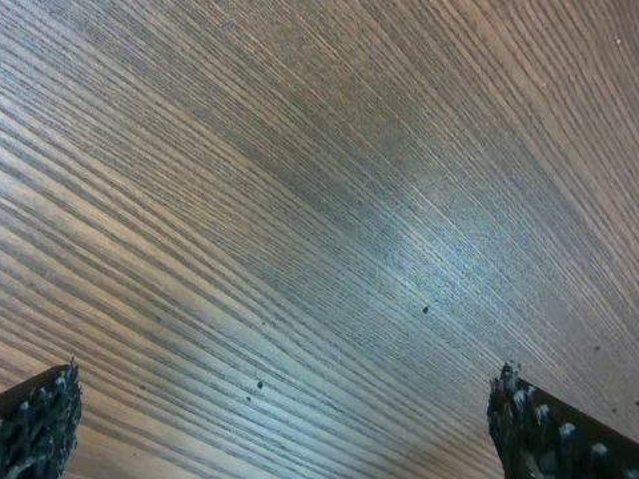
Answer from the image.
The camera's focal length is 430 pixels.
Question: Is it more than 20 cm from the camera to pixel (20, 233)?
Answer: No

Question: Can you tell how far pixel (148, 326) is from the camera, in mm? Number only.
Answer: 185

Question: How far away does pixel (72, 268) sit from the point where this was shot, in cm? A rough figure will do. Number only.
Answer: 16

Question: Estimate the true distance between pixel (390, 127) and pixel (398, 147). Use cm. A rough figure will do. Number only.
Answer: 1

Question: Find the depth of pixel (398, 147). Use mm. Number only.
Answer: 176

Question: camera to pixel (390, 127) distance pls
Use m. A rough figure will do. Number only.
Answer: 0.17

